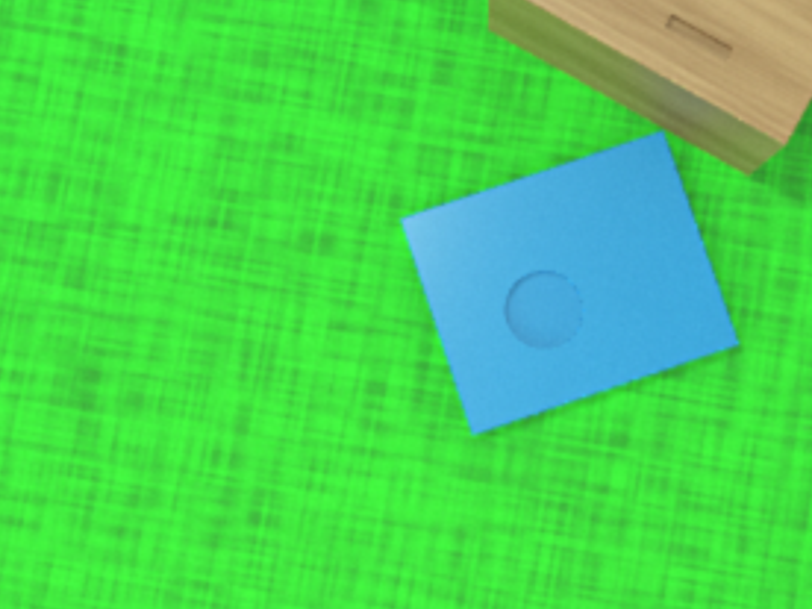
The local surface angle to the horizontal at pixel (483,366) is 0°.
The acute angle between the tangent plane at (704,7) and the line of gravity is 89°.
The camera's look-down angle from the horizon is 85°.
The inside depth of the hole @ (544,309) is 0.5 cm.
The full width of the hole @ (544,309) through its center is 3.3 cm.
